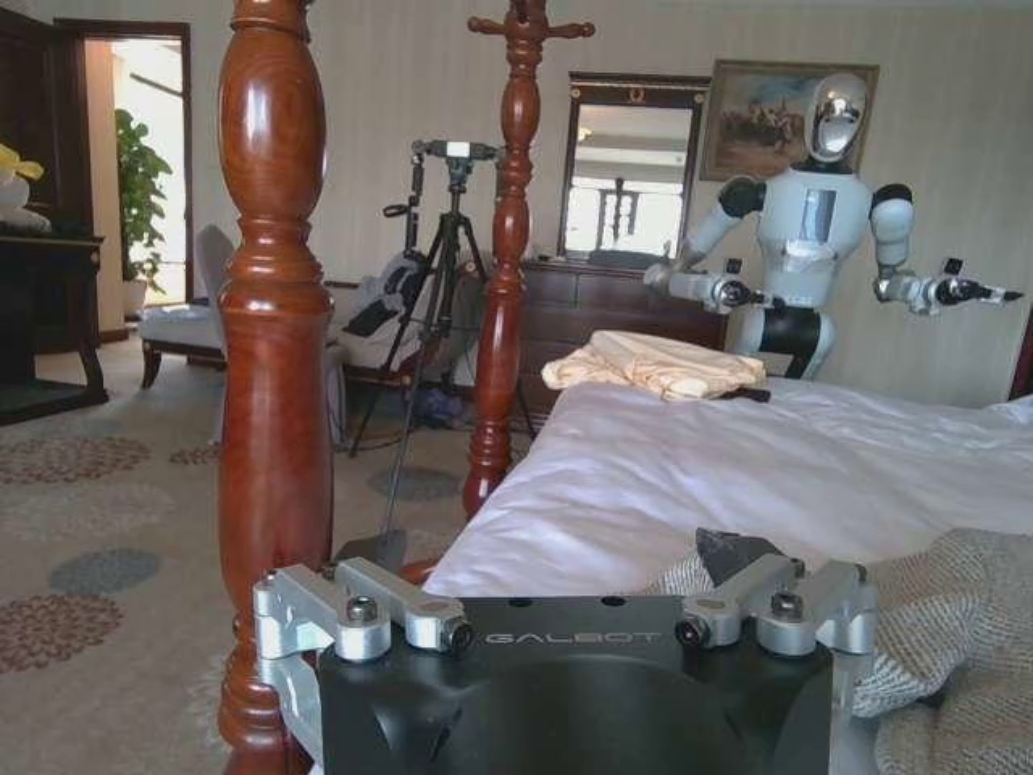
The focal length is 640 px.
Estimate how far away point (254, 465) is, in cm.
51.8
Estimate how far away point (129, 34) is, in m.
3.929
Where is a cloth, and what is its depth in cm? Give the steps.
Location: (672, 370)
Edge pixels: (565, 358), (764, 377)
Size in pixels = √((764 - 565)² + (377 - 358)²) = 200 px
Real size ≈ 46.9 cm
Depth = focal length × real size / size in pixels = 640 × 46.9 / 200 = 150.1 cm
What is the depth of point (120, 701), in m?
1.204
